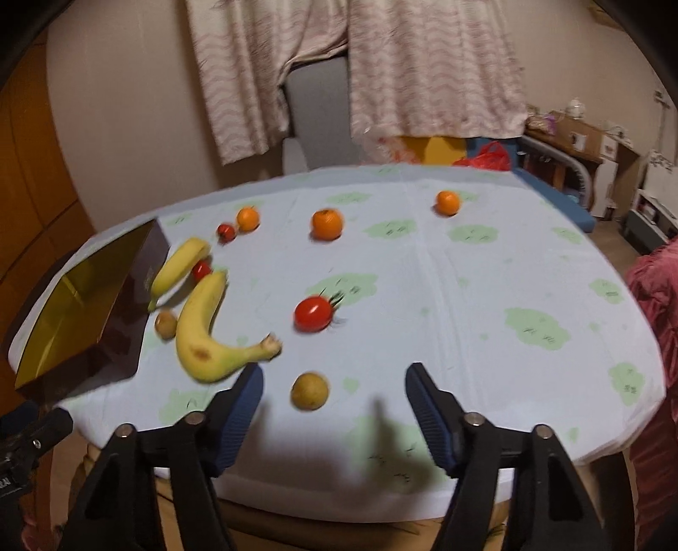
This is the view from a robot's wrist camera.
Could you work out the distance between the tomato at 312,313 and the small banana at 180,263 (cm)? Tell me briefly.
It comes to 15.9 cm.
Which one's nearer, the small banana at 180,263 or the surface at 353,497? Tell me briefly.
The nearer one is the surface at 353,497.
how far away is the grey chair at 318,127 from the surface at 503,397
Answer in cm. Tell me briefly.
Roughly 108.1 cm in a straight line.
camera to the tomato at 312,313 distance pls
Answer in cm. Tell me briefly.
Somewhere near 20.0 cm.
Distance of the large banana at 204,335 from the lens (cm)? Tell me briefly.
18.8 cm, roughly.
